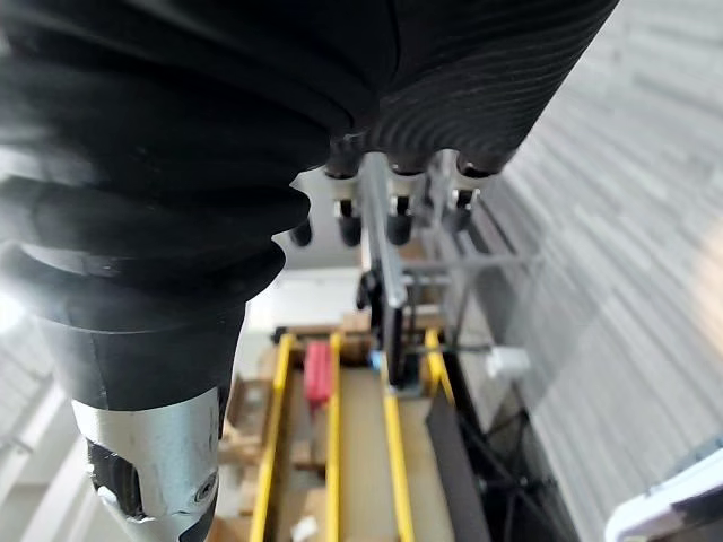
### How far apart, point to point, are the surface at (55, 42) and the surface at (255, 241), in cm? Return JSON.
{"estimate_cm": 3.5}

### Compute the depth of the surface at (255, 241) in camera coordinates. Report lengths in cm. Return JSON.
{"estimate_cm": 6.2}

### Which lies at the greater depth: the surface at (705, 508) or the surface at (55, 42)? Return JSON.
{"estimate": "surface at (705, 508)"}

